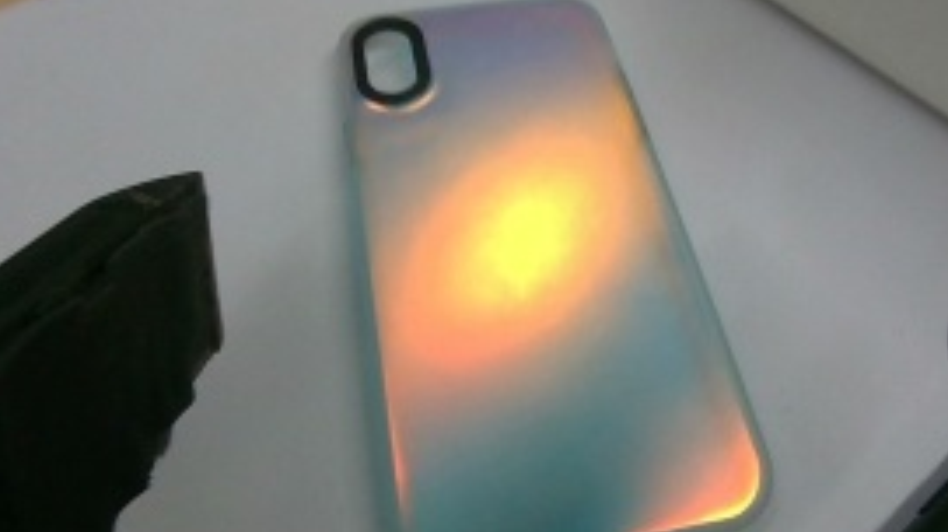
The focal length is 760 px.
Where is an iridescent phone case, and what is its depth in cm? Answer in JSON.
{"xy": [571, 442], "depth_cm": 15.3}
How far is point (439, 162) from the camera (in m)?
0.19
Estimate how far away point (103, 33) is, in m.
0.21
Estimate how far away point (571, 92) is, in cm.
20.1
